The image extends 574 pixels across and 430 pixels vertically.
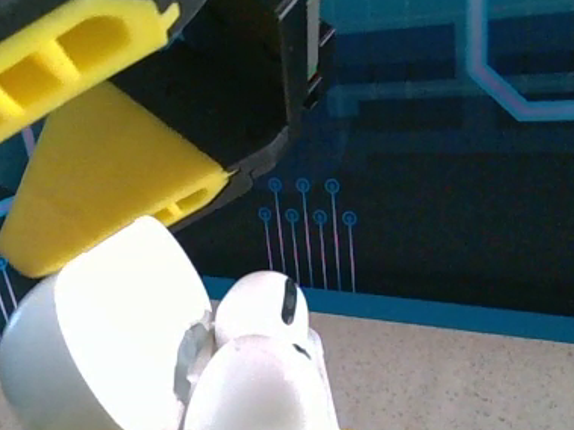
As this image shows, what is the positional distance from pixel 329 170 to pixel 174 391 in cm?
62.5

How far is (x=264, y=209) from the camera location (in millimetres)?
737

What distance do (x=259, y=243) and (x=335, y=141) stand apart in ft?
0.57

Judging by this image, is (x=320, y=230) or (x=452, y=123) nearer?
(x=452, y=123)

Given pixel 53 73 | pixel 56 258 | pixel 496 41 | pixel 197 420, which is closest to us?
pixel 197 420

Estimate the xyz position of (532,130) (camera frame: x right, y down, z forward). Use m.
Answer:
(0.232, -0.079, 0.583)

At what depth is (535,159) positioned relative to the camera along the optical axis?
0.59 m

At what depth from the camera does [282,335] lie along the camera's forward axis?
81 mm

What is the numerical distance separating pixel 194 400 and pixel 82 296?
1.6 centimetres

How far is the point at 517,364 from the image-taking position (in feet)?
1.80

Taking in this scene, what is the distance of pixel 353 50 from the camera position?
0.62 meters

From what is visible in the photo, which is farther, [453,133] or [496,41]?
[453,133]

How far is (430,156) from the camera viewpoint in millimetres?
630

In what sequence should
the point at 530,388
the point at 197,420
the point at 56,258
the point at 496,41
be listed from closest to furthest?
the point at 197,420, the point at 56,258, the point at 530,388, the point at 496,41

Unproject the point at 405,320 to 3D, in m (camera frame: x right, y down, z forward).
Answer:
(0.129, 0.117, 0.657)

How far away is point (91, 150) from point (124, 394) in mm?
111

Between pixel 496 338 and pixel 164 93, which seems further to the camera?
pixel 496 338

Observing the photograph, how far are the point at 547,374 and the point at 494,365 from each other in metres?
0.04

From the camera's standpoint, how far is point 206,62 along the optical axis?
16.0 centimetres

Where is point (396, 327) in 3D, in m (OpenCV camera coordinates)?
(0.114, 0.120, 0.629)

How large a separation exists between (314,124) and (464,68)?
167mm

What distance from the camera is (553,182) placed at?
23.28 inches

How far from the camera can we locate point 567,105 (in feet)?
1.85
